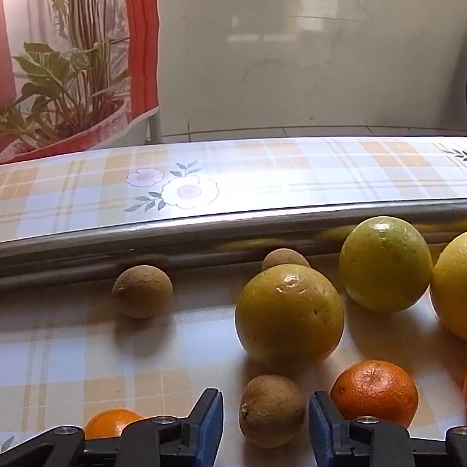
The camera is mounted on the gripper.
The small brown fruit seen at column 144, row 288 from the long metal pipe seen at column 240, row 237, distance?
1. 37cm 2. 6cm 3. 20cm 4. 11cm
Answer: 2.
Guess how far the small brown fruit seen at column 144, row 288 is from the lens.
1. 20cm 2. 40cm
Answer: 1.
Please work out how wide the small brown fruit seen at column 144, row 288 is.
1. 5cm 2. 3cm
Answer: 2.
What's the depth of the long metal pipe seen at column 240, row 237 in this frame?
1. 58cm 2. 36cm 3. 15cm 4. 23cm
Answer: 4.
